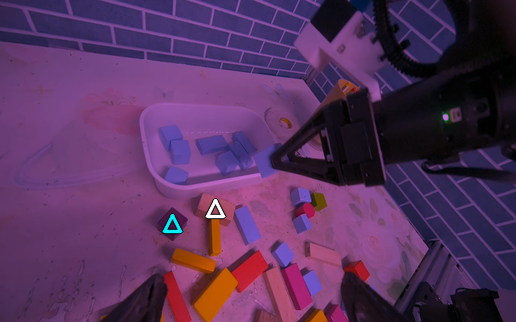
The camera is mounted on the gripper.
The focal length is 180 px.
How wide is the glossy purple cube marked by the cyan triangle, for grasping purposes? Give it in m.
The glossy purple cube marked by the cyan triangle is approximately 0.03 m in width.
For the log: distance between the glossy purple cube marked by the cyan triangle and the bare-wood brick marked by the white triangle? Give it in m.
The bare-wood brick marked by the white triangle lies at a distance from the glossy purple cube marked by the cyan triangle of about 0.07 m.
